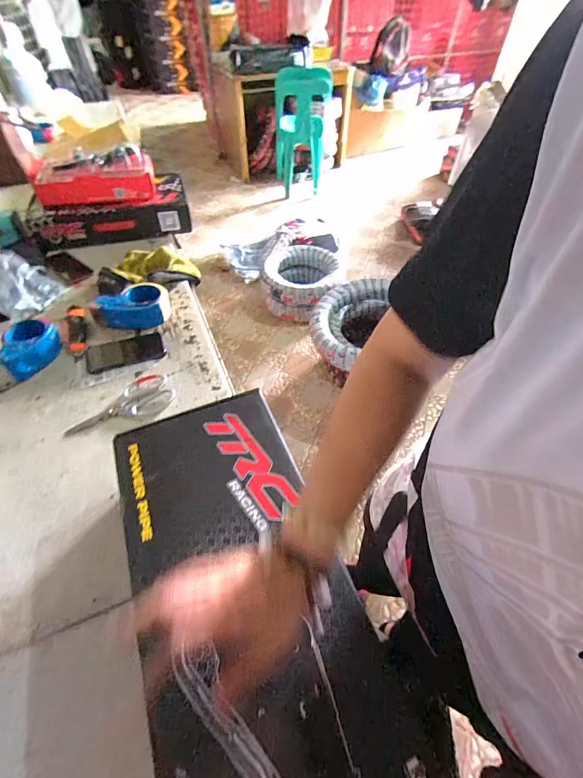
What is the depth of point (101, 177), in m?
0.98
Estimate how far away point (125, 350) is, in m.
0.77
